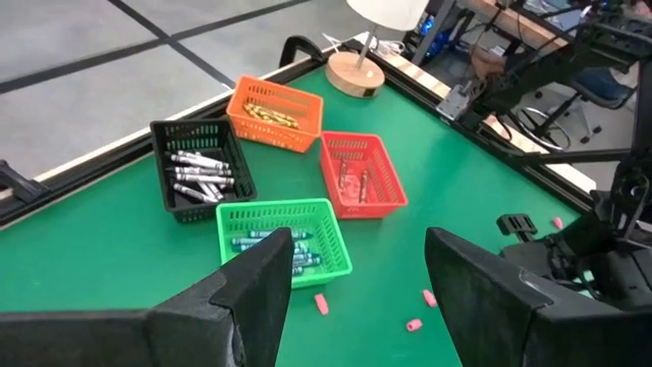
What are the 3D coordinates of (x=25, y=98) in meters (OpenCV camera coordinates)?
(-1.326, -0.383, 1.427)

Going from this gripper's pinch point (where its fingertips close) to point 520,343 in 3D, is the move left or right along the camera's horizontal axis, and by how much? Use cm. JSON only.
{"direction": "right", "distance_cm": 2.6}

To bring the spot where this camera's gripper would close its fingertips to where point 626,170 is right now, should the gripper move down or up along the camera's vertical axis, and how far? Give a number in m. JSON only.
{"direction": "up", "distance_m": 0.036}

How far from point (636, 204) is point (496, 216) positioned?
313 mm

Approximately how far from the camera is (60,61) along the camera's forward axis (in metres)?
1.61

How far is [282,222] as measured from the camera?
47.1cm

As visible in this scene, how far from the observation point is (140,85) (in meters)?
1.69

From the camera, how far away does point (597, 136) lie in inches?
122.78

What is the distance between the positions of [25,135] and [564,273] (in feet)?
5.93

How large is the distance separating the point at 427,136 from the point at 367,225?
33.2cm

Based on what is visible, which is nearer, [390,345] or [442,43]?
[390,345]

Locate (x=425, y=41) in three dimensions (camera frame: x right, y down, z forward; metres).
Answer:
(0.735, -1.104, 2.504)

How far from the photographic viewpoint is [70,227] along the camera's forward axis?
397mm

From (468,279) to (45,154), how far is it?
1697mm

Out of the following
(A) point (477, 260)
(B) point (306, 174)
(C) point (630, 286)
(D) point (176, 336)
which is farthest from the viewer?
(B) point (306, 174)

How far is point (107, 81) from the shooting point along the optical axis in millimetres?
1636

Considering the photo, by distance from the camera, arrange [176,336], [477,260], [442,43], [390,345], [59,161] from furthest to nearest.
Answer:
1. [442,43]
2. [59,161]
3. [390,345]
4. [477,260]
5. [176,336]

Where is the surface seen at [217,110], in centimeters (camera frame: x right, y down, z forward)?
(-19.6, -13.3, 57.9)

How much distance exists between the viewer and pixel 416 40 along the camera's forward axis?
273.8 cm

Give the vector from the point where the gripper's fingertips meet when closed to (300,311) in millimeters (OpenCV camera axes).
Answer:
(-47, 140, 308)

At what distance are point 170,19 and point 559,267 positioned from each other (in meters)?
2.45

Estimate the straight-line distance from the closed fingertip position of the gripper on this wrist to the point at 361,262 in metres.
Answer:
0.40

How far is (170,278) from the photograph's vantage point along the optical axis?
396 mm

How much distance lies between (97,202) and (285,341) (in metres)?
0.30

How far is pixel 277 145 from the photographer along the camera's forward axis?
1.906ft

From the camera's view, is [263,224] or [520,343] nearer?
[520,343]

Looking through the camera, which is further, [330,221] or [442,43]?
[442,43]
